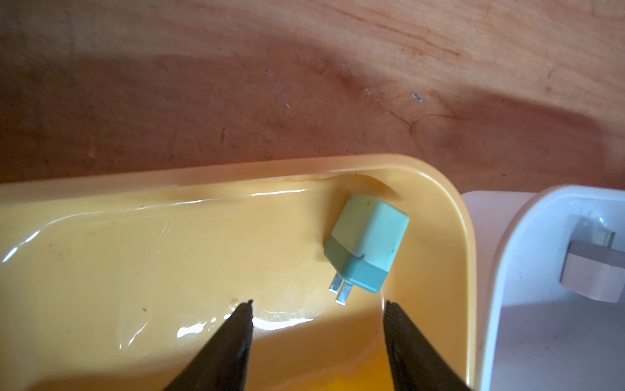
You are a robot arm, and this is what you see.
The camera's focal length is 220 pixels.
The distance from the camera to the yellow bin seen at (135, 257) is 12.4 centimeters.
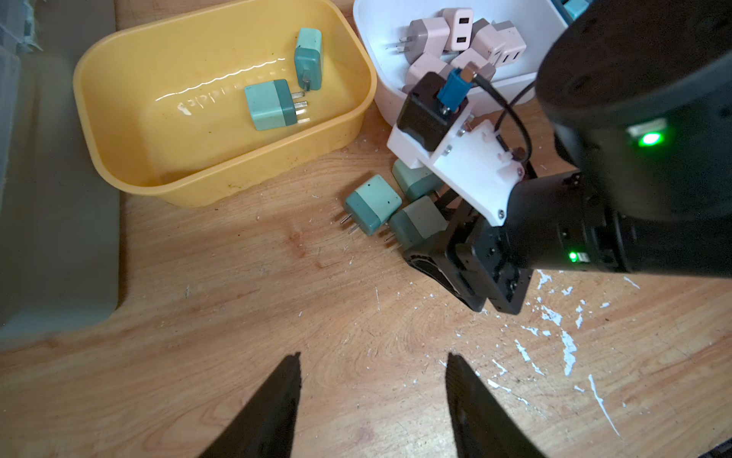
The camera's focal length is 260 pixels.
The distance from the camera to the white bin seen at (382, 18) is 31.8 centimeters.
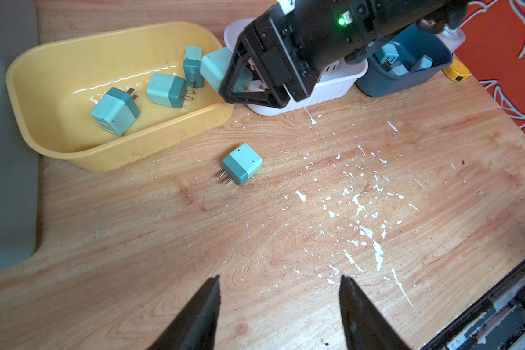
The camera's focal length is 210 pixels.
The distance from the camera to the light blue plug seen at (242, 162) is 28.9 centimeters.
